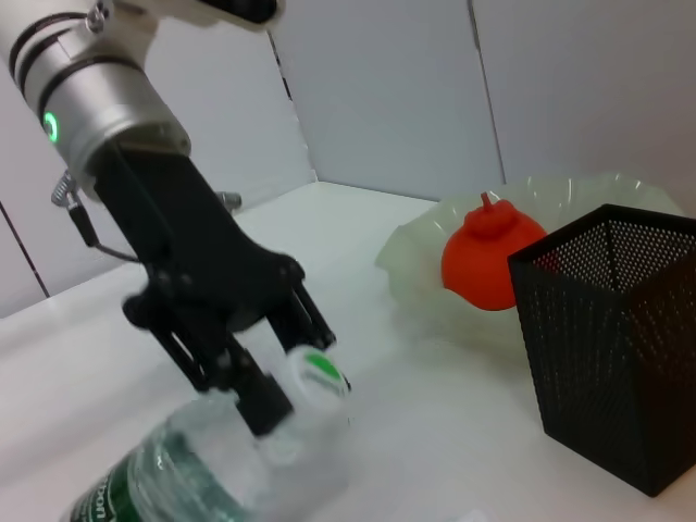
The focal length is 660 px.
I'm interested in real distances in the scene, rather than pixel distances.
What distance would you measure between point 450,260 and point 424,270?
0.036m

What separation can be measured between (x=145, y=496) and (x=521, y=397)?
0.220 meters

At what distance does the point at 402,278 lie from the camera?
498 millimetres

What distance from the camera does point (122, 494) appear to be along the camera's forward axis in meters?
0.309

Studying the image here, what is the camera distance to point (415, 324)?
1.692 ft

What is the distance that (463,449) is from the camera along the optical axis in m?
0.373

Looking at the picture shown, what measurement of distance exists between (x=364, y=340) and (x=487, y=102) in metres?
0.266

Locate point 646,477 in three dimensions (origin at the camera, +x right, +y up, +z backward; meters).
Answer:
(0.134, -0.099, -0.306)

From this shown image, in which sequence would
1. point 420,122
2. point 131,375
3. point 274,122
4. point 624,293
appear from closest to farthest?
point 624,293
point 131,375
point 420,122
point 274,122

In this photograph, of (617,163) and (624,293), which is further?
(617,163)

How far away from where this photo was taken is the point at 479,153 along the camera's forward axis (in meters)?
0.665

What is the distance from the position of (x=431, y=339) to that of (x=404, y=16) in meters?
0.353

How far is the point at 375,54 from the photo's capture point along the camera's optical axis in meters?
0.733

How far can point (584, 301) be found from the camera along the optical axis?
0.287m

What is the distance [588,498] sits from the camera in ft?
1.046

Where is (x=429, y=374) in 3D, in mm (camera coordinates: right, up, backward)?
(50, -76, -449)

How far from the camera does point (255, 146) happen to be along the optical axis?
933 millimetres

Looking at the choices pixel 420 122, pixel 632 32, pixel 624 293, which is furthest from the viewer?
pixel 420 122

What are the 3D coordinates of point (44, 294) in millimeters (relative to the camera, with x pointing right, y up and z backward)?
(-397, -40, -849)

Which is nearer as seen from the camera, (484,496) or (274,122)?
(484,496)

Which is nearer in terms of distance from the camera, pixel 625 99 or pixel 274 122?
pixel 625 99

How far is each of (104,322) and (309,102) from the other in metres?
0.401

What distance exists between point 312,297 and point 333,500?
0.892 ft
